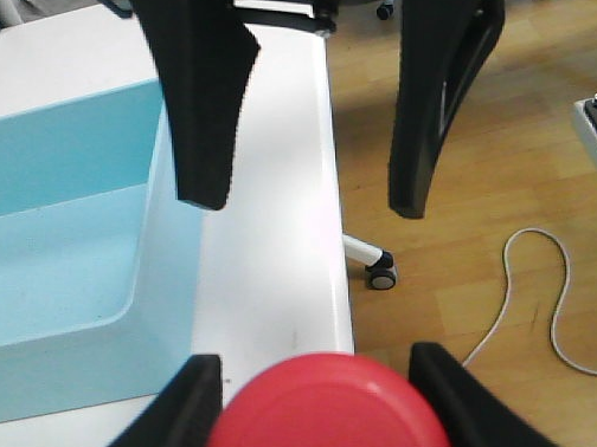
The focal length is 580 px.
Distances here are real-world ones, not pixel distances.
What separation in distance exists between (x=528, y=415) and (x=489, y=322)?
0.668ft

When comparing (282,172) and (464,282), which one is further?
(464,282)

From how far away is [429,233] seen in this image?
1.371 m

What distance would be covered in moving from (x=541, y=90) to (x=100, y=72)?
1.284 meters

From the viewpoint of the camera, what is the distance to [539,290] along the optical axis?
1203 millimetres

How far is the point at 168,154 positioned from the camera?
17.18 inches

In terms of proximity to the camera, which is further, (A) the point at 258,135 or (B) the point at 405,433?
(A) the point at 258,135

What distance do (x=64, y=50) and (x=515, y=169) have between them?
107.5 cm

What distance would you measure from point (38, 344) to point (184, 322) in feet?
0.321

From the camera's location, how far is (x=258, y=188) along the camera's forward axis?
511 millimetres

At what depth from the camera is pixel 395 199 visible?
154 millimetres

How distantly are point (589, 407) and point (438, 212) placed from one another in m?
0.551

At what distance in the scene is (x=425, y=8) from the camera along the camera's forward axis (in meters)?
0.143

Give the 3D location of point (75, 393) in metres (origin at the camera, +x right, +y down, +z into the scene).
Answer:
(-0.145, 0.111, 0.391)

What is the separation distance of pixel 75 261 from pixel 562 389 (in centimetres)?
91.8

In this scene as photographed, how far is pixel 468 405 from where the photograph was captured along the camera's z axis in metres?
0.088

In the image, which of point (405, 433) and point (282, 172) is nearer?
point (405, 433)

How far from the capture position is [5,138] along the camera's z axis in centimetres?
51.7

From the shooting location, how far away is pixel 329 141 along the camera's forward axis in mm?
528

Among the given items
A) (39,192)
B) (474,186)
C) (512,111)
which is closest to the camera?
(39,192)

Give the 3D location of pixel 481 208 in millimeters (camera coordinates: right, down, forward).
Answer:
(442, -36, 1382)

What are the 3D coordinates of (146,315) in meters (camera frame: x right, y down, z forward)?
(-0.088, 0.053, 0.344)

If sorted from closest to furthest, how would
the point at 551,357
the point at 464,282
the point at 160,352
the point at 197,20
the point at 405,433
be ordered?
the point at 405,433
the point at 197,20
the point at 160,352
the point at 551,357
the point at 464,282
